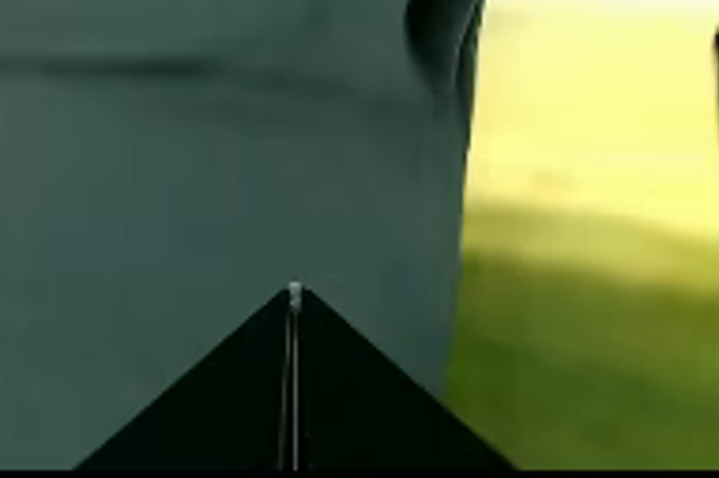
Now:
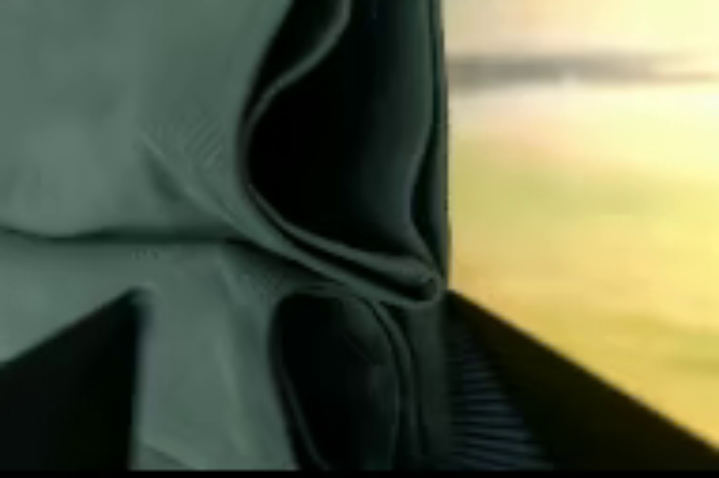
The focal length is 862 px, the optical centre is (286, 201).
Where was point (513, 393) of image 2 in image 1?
on the gripper
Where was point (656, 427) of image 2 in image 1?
on the gripper
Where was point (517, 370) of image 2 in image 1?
on the gripper
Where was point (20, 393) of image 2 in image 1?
on the gripper
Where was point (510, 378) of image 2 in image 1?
on the gripper
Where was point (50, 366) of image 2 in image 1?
on the gripper
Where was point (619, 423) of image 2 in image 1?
on the gripper
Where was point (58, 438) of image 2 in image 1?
on the gripper
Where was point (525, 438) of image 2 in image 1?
on the gripper
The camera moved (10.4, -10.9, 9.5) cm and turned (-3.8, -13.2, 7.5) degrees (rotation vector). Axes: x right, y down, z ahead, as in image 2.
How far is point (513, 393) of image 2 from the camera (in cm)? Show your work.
Same point in image 1: it moves with the camera, so can't triangulate
Depth by eye ≈ 15.2 cm
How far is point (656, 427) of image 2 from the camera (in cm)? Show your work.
Same point in image 1: it moves with the camera, so can't triangulate
Depth by eye ≈ 13.3 cm
